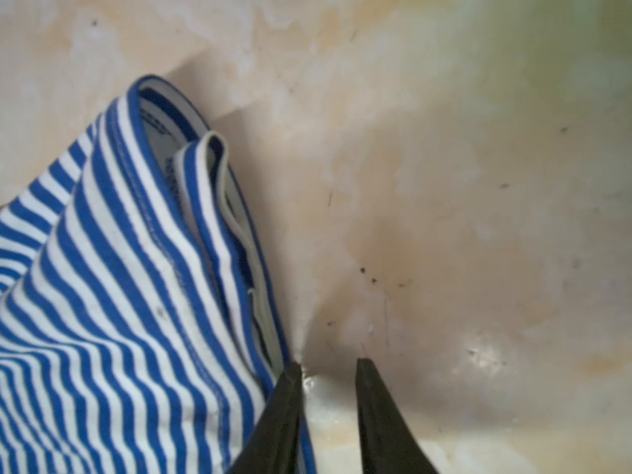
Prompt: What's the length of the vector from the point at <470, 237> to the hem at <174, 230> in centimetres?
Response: The 3D distance between the point at <470, 237> and the hem at <174, 230> comes to 9.3 cm.

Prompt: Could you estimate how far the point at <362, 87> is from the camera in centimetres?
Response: The point at <362, 87> appears at a camera distance of 8.9 cm.

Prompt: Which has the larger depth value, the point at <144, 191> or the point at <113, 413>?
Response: Of the point at <144, 191> and the point at <113, 413>, the one farther from the camera is the point at <113, 413>.

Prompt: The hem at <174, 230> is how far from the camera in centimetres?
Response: The range from the camera to the hem at <174, 230> is 8.0 cm.

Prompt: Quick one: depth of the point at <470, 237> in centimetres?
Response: The point at <470, 237> sits 8.6 cm from the camera.

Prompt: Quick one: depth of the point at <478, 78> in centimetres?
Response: The range from the camera to the point at <478, 78> is 8.1 cm.

